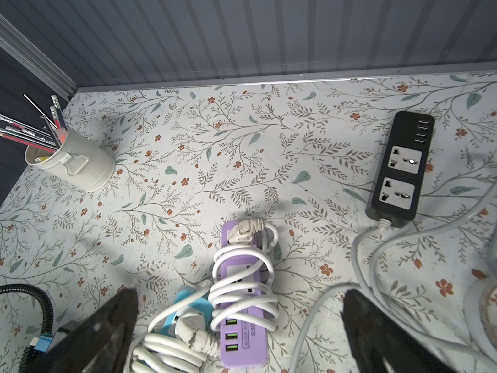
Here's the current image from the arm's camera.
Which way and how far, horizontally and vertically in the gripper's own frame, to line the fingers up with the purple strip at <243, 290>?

Right by 1mm; down by 124mm.

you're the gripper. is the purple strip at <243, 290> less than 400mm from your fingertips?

Yes.

